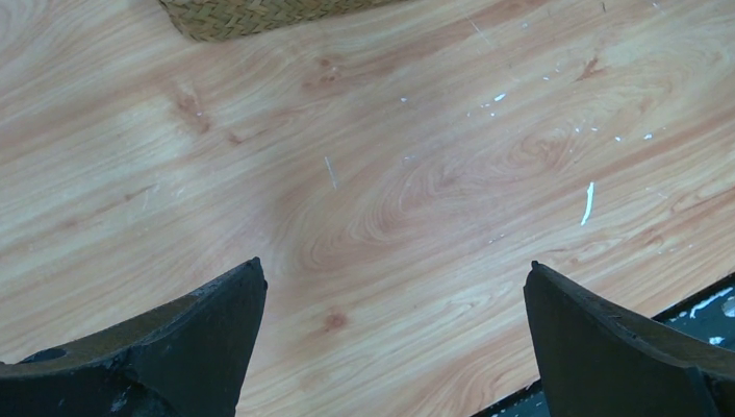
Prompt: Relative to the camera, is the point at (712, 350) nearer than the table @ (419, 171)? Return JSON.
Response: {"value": true}

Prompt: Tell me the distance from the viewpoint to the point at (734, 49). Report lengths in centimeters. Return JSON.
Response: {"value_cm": 33.5}

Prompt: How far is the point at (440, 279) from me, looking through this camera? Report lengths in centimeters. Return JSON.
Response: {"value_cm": 32.5}

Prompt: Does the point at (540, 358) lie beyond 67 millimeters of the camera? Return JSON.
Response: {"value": true}

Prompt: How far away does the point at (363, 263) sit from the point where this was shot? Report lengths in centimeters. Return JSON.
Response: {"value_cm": 31.8}

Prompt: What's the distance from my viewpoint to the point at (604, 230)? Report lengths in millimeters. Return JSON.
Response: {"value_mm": 335}

